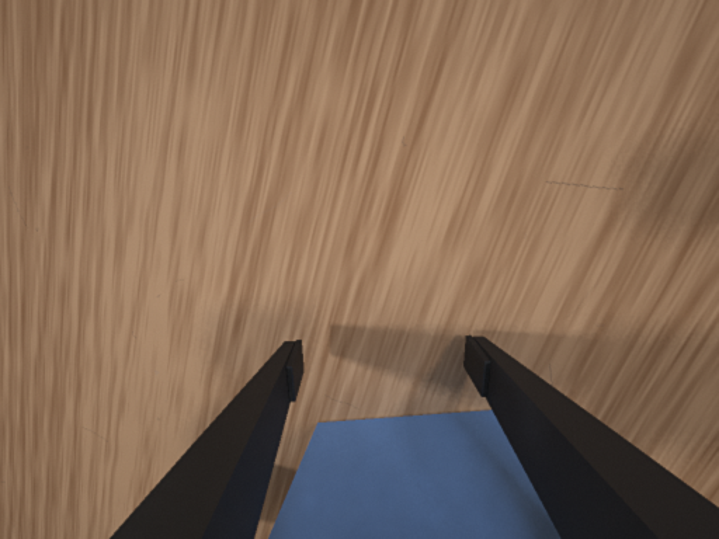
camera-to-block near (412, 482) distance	11.3 cm.
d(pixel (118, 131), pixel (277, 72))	8.4 cm.
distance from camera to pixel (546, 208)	12.1 cm.
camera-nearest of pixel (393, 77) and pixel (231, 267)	Pixel (393, 77).
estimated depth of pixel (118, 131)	14.5 cm.
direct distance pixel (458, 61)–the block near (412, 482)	16.1 cm.
